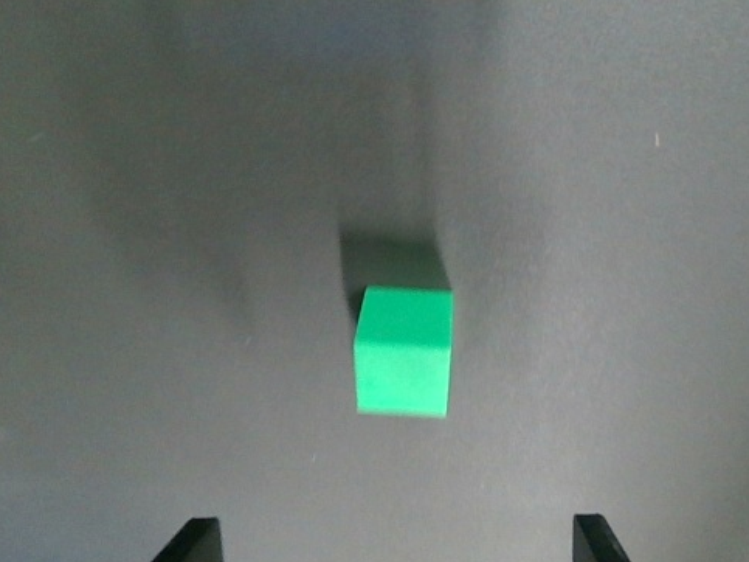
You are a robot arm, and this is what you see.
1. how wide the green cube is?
1.4 inches, roughly.
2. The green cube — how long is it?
Approximately 1.9 inches.
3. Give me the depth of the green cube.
About 8.6 inches.
